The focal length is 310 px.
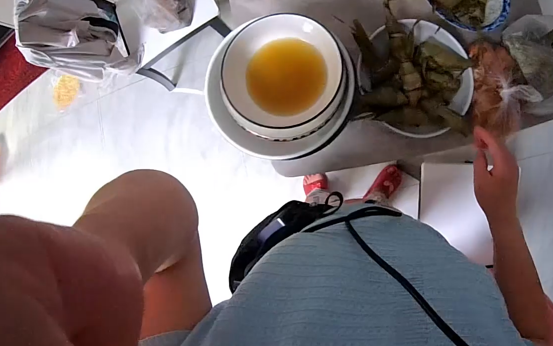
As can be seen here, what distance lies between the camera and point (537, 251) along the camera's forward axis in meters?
1.234

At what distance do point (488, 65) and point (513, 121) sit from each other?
5.29 inches

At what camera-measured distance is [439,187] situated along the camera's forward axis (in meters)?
0.909

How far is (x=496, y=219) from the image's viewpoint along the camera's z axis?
0.345 metres

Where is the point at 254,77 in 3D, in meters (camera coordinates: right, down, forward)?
(-0.039, -0.155, 0.488)

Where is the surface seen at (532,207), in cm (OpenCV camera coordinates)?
(136.6, 19.7, 123.2)

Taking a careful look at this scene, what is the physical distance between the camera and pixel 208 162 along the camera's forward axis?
1.508m

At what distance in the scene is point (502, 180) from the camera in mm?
334

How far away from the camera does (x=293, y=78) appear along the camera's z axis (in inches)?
18.61

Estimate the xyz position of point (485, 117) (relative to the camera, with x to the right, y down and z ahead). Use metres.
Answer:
(0.411, -0.113, 0.504)

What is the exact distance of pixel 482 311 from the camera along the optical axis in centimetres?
21.4

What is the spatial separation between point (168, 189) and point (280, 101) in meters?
0.303

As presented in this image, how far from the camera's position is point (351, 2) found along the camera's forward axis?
574 mm

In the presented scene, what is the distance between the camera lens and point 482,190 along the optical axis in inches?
13.75
